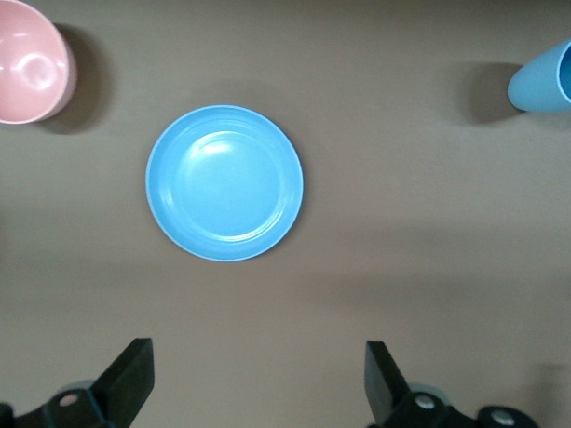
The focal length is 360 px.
Estimate the distance between the camera and the surface at 384,41.
1: 45.6 cm 2: 32.3 cm
1: 45.6 cm
Estimate the distance between the camera and the surface at 319,241.
1: 73.6 cm 2: 49.4 cm 3: 109.7 cm 4: 163.4 cm
2: 49.4 cm
Estimate the distance between the camera and the surface at 157,159.
1: 46.0 cm 2: 71.2 cm
1: 46.0 cm
Estimate the distance between the camera and the surface at 229,260.
1: 47.6 cm 2: 102.6 cm
1: 47.6 cm
Estimate the distance between the camera and the surface at 44,269.
1: 50.0 cm 2: 33.5 cm
1: 50.0 cm
Estimate the distance between the camera and the surface at 52,288.
1: 50.5 cm 2: 34.1 cm
1: 50.5 cm
Find the depth of the surface at 90,202.
1: 48.7 cm 2: 22.5 cm
1: 48.7 cm
how far between the surface at 44,269 and the surface at 384,41
1: 87.7 cm 2: 55.1 cm 3: 139.6 cm 4: 34.7 cm
2: 55.1 cm
